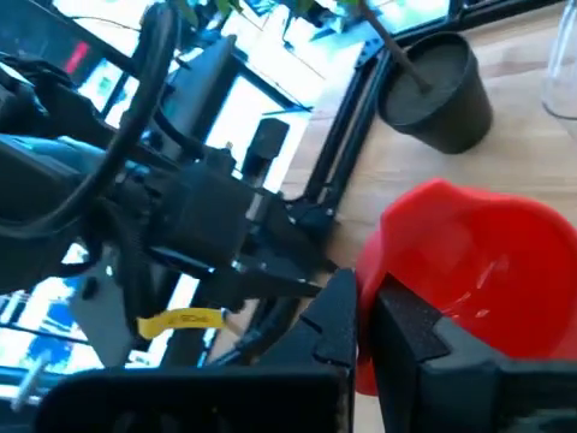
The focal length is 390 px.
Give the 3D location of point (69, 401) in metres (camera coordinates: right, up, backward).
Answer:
(-0.020, -0.017, -0.036)

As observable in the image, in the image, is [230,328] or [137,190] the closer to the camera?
[137,190]

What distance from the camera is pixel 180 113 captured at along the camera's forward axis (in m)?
0.94

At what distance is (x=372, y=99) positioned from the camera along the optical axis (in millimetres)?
618

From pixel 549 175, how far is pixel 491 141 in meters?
0.09

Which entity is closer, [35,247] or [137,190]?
[35,247]

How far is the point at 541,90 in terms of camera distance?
1.335ft

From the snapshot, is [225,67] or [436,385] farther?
[225,67]

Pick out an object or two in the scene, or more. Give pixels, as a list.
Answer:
- red measuring cup (480, 283)

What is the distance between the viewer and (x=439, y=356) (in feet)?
0.19

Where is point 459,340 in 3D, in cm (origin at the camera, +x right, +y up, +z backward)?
(2.9, -2.1, -6.3)

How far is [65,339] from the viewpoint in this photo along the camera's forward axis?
310.0 cm

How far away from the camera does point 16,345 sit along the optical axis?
2.95 m

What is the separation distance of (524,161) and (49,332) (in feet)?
11.33

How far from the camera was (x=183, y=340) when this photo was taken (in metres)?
0.23

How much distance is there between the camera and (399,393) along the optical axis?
0.225ft

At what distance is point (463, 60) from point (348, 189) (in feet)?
0.82

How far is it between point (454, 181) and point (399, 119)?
0.10 metres
